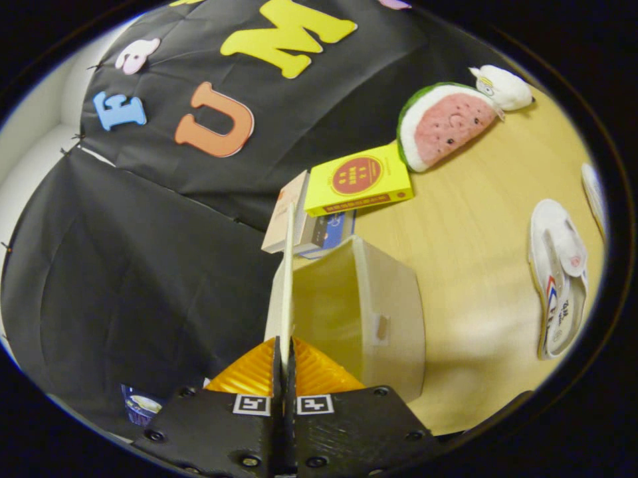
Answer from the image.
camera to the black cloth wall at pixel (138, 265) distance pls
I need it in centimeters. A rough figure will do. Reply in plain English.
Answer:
Measured from the camera, the black cloth wall at pixel (138, 265) is 67 cm away.
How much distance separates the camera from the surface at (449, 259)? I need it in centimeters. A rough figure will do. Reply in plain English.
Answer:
The distance between the lens and the surface at (449, 259) is 31 cm.
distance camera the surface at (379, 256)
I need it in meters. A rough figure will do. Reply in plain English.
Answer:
Relative to the camera, the surface at (379, 256) sits at a depth of 0.27 m.
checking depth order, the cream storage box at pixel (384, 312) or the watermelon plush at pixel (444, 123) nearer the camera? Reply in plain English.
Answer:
Of the cream storage box at pixel (384, 312) and the watermelon plush at pixel (444, 123), the lower depth value goes to the cream storage box.
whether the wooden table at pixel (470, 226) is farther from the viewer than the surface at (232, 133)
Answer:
no
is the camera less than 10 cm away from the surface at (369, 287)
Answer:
no
